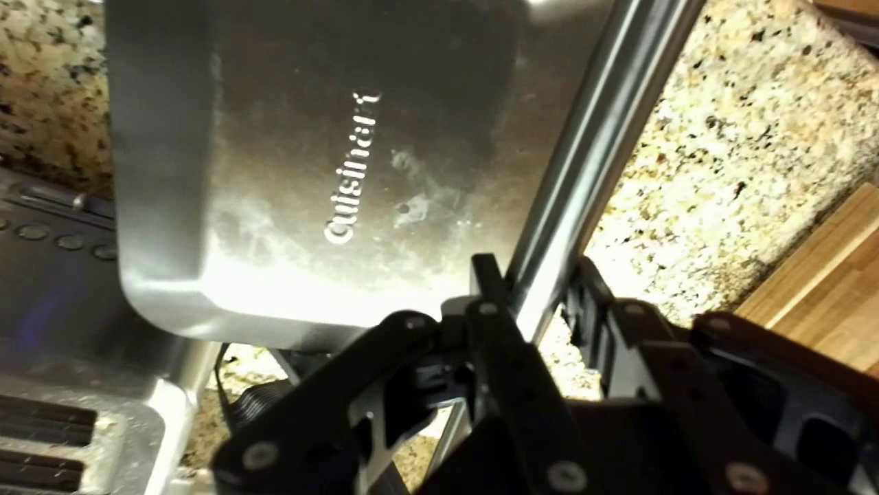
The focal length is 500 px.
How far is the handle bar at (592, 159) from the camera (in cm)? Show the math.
Actual span ≈ 1.9 cm
Edge pixels: (558, 142), (621, 173)
Span in pixels = √((621 - 558)² + (173 - 142)²) = 70 px
Distance from the camera = focal length · actual span / span in pixels = 500 · 1.9 / 70 = 13.6 cm
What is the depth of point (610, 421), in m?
0.091
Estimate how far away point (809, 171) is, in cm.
54.2
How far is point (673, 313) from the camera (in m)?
0.631
